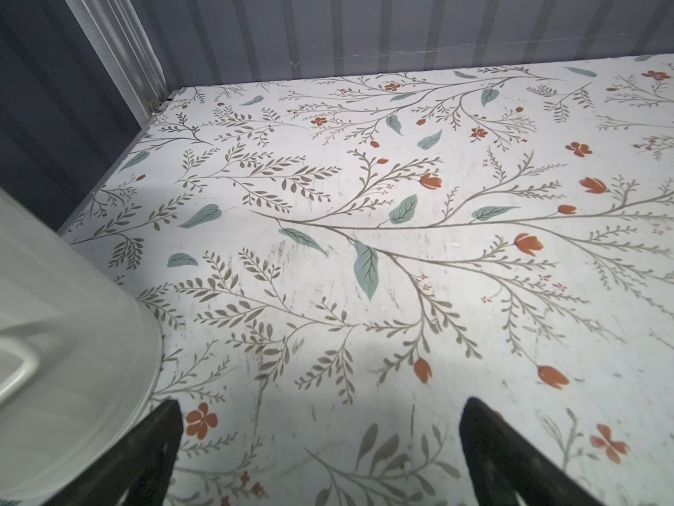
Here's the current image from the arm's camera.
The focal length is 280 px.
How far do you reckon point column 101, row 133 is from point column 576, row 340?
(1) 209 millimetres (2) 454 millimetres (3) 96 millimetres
(2)
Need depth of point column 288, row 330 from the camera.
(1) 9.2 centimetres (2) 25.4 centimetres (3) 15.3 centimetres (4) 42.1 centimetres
(3)
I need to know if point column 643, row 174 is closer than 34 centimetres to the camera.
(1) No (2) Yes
(2)
